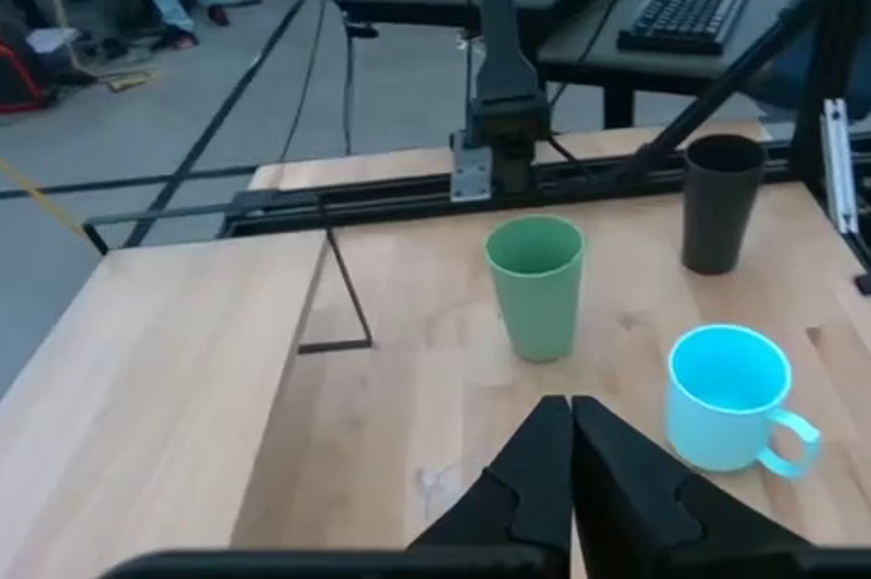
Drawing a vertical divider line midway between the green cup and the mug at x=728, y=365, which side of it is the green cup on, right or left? Left
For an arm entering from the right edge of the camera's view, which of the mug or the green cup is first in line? The mug
